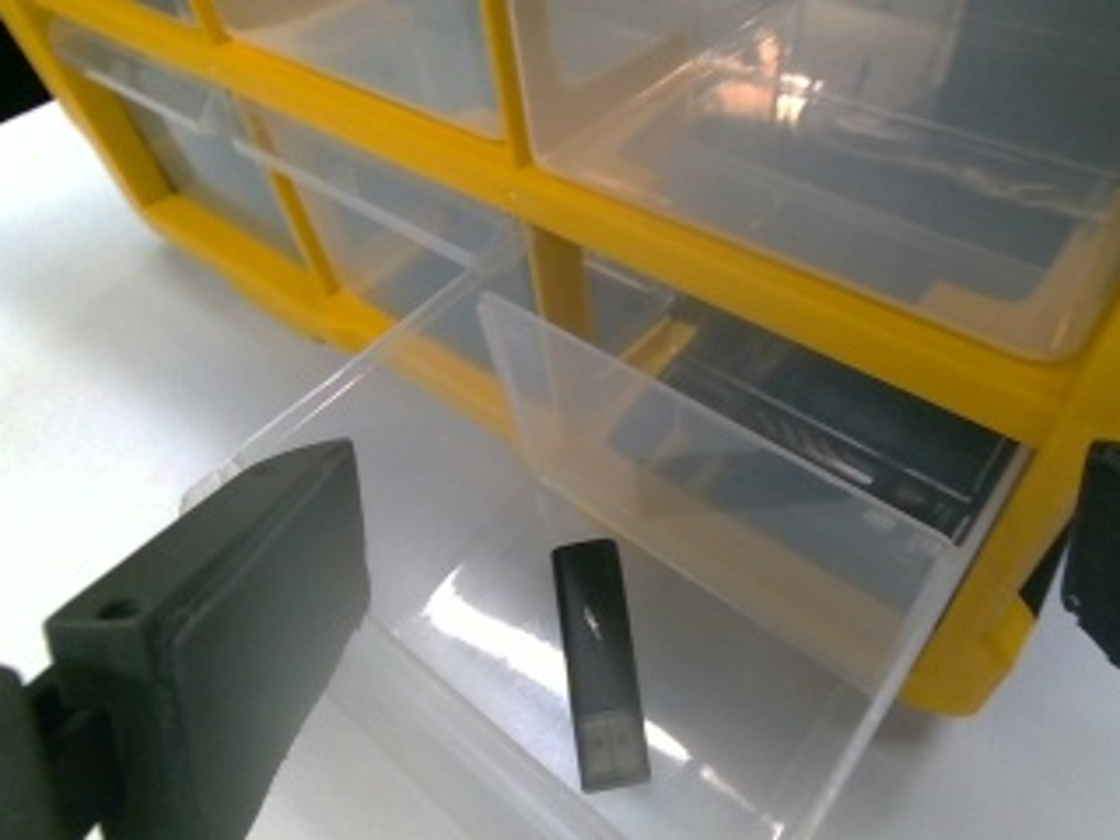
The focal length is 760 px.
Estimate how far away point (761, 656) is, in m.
0.215
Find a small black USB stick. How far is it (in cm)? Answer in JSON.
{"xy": [589, 565], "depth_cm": 20.0}
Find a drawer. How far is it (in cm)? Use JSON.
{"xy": [939, 148], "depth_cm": 11.3}
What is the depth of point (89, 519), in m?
0.257
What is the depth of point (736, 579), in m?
0.204
